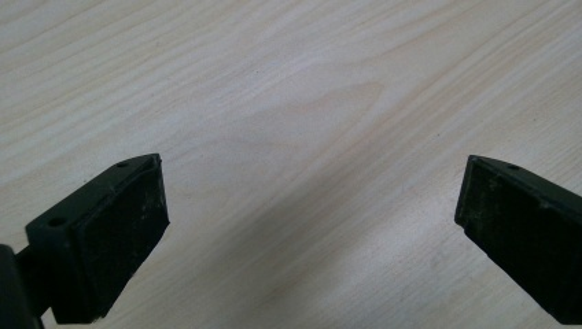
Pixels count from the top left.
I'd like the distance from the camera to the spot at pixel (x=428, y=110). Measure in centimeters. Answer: 15.1
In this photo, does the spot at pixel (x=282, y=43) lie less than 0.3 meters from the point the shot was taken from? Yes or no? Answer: yes
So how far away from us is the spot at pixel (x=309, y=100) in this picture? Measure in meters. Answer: 0.148
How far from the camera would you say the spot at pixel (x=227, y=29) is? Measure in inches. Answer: 6.0
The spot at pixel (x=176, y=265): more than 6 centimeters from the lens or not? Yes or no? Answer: yes
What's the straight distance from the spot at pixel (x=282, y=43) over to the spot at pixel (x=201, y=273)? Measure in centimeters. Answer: 11.8
